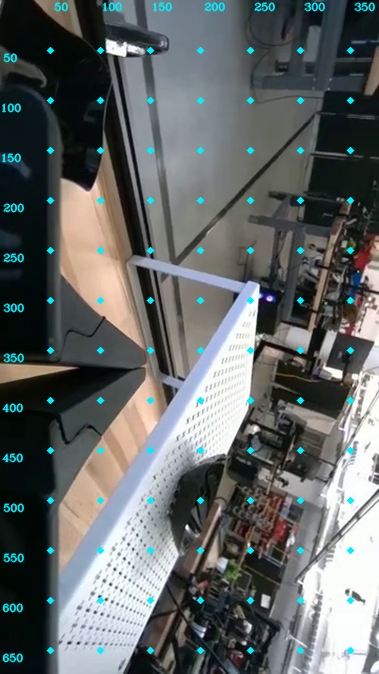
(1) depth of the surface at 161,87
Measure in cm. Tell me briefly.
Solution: That's 164.5 cm.
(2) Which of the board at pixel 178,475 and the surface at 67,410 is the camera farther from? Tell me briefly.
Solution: the board at pixel 178,475
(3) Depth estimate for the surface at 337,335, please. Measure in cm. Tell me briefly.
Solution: Somewhere near 334.1 cm.
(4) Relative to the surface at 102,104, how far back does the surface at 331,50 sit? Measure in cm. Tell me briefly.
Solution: by 222.1 cm
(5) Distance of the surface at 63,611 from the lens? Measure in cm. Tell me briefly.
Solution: 17.5 cm.
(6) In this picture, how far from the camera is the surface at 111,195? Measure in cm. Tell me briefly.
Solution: 35.2 cm, roughly.
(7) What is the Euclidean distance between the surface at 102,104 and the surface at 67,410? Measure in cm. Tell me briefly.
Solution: 28.8 cm or so.
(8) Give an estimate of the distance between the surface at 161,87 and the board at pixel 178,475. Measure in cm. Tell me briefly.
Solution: I'd say 191.0 cm.
